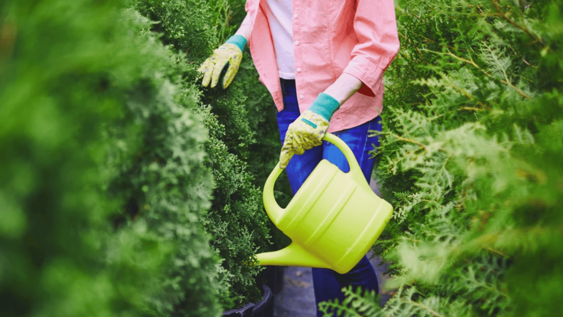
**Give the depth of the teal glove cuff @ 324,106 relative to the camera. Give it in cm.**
140.3

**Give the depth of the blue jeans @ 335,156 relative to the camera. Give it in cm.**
153.1

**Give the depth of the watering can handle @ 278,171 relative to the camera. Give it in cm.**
144.4

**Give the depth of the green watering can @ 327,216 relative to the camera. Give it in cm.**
131.9

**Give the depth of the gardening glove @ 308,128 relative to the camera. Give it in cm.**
138.4

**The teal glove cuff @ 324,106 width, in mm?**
87

